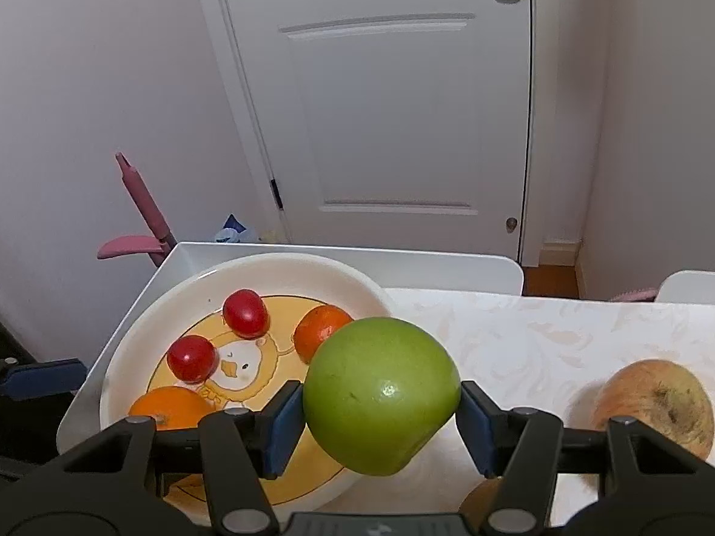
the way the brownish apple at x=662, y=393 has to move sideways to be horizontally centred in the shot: left.
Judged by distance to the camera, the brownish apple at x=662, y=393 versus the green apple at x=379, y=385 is farther.
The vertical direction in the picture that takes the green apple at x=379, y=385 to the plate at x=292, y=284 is up.
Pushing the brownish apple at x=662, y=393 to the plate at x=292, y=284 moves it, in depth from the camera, farther
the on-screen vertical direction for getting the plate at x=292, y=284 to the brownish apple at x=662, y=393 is down
